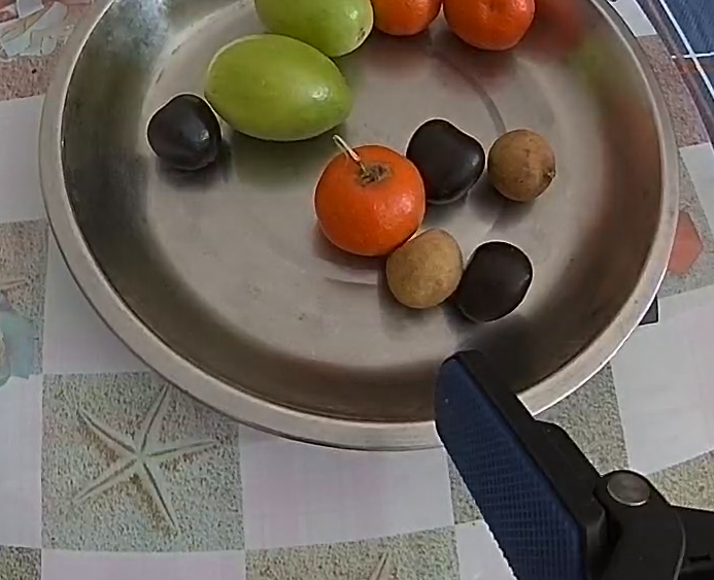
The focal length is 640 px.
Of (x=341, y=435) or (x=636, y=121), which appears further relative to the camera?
(x=636, y=121)

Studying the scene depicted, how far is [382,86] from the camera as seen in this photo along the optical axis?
249 millimetres

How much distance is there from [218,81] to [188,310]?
81 mm

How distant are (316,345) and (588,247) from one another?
105 mm

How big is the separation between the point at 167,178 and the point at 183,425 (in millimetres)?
92

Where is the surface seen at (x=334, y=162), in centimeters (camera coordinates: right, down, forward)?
(-0.7, -4.1, 20.2)

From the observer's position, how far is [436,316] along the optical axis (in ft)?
0.715

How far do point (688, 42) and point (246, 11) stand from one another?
0.733 feet

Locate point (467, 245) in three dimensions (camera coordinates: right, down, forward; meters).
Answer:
(0.040, -0.015, 0.228)

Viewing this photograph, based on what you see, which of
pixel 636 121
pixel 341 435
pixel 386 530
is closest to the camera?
pixel 341 435

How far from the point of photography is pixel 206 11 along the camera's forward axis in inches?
9.68

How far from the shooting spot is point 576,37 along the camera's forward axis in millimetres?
244

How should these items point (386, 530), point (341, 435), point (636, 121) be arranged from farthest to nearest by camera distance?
point (636, 121)
point (386, 530)
point (341, 435)

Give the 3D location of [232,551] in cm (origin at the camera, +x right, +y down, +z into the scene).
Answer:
(-3.4, 8.3, 18.6)

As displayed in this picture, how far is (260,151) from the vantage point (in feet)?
0.765

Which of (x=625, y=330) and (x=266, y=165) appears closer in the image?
(x=625, y=330)

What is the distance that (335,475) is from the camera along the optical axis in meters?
0.198

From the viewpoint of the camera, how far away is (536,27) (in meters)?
0.253

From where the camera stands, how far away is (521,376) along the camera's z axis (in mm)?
191

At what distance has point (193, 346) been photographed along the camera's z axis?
0.604 feet

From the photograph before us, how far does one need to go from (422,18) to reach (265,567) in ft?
0.690
